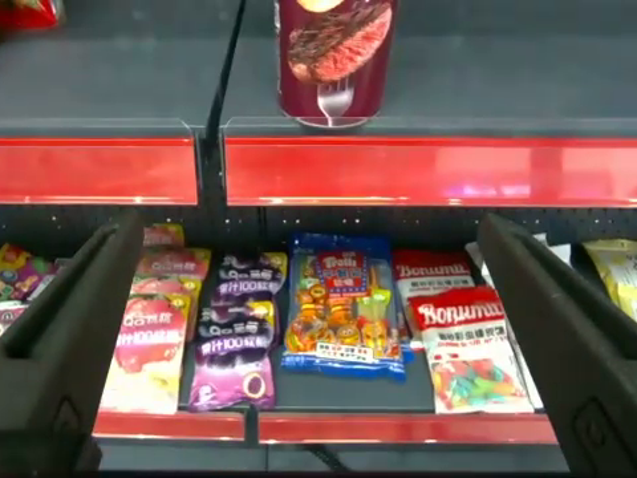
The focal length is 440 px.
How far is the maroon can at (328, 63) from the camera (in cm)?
24.6
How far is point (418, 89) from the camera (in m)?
0.288
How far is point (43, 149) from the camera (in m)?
0.266
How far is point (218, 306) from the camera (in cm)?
66.6
